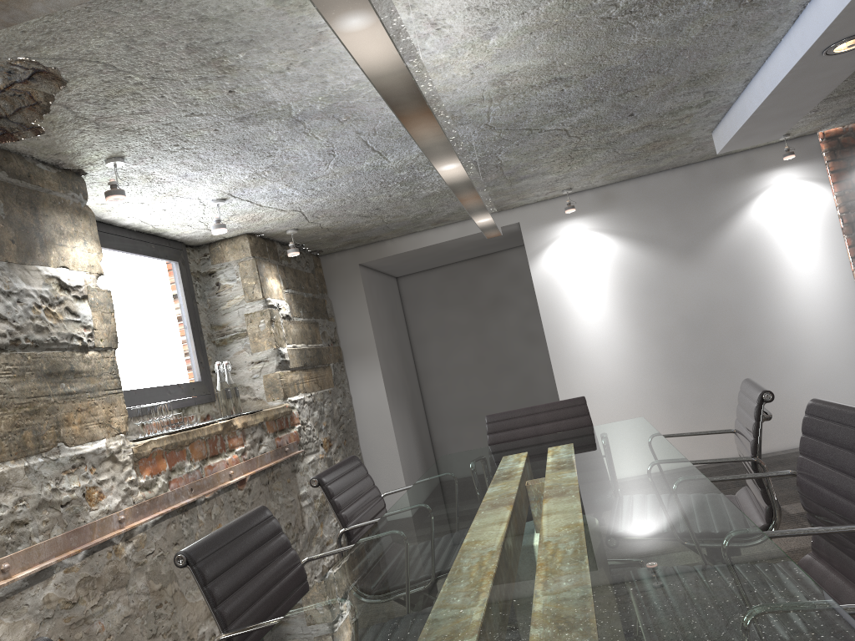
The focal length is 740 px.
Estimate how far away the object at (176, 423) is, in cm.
346.9
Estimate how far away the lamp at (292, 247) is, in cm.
471.7
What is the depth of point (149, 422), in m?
3.203
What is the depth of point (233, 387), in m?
3.923
